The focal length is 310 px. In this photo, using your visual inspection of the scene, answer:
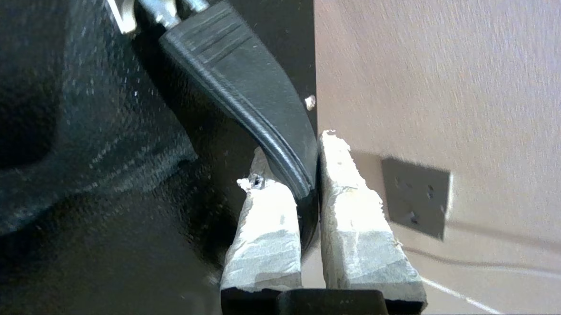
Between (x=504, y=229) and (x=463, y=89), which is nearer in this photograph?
(x=463, y=89)

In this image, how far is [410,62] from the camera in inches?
12.09

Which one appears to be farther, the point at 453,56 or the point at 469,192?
the point at 469,192

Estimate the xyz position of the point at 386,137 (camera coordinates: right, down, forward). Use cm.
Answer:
(13.8, -2.6, 40.1)

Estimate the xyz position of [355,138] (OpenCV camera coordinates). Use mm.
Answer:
(105, -26, 433)

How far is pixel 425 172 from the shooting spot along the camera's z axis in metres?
0.412

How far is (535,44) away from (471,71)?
0.049m

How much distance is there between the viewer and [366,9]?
11.43 inches

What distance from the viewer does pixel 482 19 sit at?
24.8cm

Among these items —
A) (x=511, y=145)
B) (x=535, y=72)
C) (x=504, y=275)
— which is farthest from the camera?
(x=504, y=275)

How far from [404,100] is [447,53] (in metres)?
0.072

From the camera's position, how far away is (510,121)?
0.299m

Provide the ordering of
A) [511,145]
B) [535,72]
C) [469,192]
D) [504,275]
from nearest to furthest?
[535,72]
[511,145]
[469,192]
[504,275]

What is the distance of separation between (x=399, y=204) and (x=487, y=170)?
0.160 m

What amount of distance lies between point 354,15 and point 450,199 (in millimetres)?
286

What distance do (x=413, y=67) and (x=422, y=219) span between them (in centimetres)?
28.2

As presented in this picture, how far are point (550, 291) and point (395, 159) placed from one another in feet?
1.066

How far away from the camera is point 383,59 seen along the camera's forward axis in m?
0.320

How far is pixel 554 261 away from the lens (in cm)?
40.8

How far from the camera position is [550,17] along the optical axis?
22.5 cm

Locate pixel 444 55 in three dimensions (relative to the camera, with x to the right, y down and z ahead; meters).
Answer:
(0.152, -0.095, 0.285)

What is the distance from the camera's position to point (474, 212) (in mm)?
421

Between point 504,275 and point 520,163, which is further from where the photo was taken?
point 504,275
